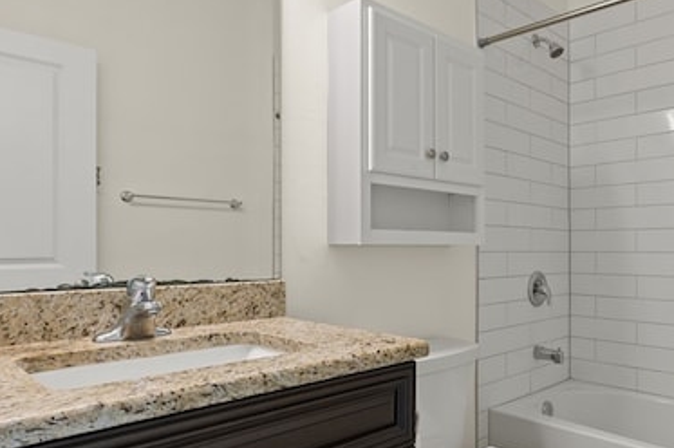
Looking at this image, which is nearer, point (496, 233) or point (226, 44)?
point (226, 44)

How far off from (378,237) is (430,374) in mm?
434

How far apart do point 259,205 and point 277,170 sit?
0.11 m

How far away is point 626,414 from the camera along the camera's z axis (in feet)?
7.39

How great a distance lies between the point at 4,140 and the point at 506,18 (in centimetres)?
192

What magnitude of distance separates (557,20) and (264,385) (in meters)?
1.78

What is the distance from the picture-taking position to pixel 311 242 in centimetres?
160

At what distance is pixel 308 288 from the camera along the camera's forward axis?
5.16ft

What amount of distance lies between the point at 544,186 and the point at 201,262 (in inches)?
67.5

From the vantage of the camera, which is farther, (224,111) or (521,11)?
(521,11)

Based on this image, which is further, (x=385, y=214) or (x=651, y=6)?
(x=651, y=6)

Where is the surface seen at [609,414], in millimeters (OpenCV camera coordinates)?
(1255, 878, 2287)

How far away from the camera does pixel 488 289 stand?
2145mm

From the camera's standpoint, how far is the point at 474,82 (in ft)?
5.91

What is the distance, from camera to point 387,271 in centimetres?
180

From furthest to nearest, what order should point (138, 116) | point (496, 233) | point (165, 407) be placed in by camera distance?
1. point (496, 233)
2. point (138, 116)
3. point (165, 407)

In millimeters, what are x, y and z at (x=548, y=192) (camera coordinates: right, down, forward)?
(1019, -152, 2470)

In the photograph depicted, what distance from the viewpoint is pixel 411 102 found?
1617mm

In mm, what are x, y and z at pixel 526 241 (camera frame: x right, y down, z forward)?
(862, 77, 2332)

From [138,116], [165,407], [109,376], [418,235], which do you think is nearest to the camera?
[165,407]

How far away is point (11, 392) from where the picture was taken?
0.75 meters

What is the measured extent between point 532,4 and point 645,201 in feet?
3.44

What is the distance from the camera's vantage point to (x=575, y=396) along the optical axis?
91.4 inches
